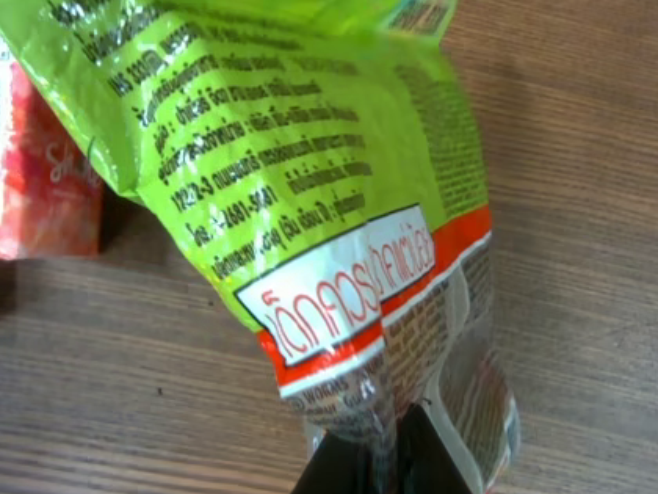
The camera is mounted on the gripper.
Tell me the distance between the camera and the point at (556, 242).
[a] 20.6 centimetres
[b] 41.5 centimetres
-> a
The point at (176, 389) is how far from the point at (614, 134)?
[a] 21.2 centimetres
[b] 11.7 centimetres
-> a
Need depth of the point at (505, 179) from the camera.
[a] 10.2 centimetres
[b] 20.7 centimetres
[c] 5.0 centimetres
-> b
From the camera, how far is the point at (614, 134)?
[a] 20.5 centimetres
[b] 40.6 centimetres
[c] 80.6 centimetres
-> a
